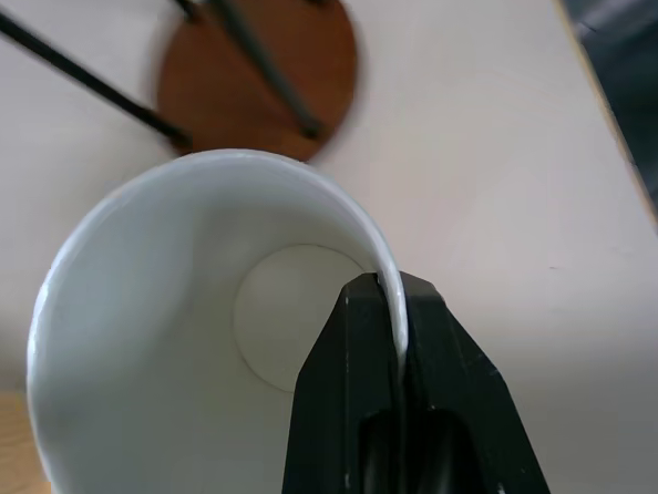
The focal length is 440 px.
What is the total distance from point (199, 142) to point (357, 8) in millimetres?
99

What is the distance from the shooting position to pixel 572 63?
0.18m

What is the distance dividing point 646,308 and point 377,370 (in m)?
0.16

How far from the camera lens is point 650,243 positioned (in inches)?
6.77

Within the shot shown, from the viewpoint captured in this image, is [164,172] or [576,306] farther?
[576,306]

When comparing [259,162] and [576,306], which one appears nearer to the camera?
[259,162]

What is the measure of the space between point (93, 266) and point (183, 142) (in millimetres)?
141

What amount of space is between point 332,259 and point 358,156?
3.10 inches

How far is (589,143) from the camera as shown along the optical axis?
0.18 metres

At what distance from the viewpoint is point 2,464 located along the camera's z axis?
16.1 cm

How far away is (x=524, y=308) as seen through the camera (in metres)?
0.18

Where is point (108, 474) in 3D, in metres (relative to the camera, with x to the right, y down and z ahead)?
(-0.041, 0.042, 0.079)

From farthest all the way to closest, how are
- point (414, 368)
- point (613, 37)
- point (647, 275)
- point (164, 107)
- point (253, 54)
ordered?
point (613, 37), point (164, 107), point (647, 275), point (253, 54), point (414, 368)

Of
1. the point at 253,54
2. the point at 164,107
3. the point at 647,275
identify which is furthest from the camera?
the point at 164,107

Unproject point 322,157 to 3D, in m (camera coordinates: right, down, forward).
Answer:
(-0.003, -0.042, 0.204)

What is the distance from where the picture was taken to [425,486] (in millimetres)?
61

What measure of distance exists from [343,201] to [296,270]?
0.232 ft

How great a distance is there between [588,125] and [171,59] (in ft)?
0.65

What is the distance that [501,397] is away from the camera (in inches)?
2.34

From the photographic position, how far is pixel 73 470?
75mm

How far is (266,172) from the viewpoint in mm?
77

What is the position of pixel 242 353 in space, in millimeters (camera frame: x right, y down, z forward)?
(-29, 35, 143)

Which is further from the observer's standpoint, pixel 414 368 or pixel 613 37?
pixel 613 37
